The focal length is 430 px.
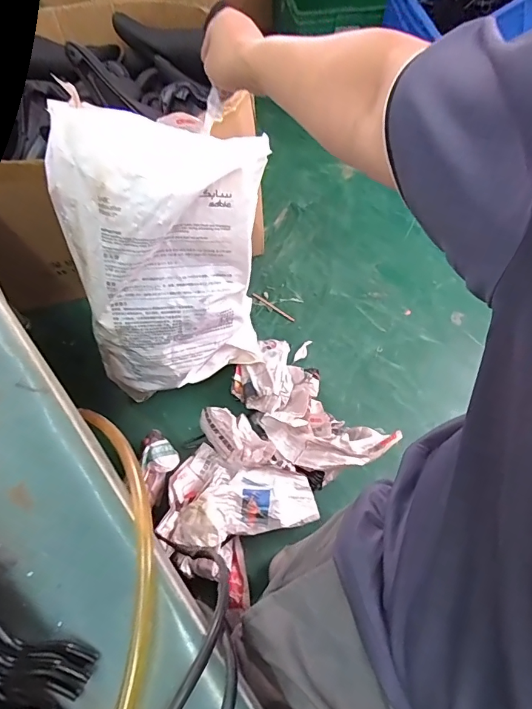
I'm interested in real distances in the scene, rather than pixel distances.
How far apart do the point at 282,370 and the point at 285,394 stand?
0.205ft

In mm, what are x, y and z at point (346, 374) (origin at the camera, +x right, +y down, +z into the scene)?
(230, 56, 1220)

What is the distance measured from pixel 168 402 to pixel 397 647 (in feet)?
2.982

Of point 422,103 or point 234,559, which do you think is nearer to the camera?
point 422,103

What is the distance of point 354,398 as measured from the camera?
118.3 centimetres

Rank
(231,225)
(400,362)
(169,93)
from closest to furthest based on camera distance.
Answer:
(231,225), (169,93), (400,362)

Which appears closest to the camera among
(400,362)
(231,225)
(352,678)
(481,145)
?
(481,145)

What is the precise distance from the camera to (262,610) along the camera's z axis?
0.403 m

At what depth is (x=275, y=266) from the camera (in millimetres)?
1386

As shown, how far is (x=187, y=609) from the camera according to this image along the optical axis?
1.031ft

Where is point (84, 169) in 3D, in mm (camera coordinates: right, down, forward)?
(-296, -301, 698)

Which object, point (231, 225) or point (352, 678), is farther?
point (231, 225)

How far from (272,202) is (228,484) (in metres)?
1.007

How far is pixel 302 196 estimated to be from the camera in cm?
149.9

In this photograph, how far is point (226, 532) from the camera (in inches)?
37.82

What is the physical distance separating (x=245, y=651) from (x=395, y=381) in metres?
0.917

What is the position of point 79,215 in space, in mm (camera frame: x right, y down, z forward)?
(-326, -243, 749)

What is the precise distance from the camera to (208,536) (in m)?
0.909

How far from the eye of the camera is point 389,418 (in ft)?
3.792

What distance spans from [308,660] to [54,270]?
104.9 cm

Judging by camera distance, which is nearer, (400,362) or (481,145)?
(481,145)

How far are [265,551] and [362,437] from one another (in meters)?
0.352

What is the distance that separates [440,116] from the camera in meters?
0.223
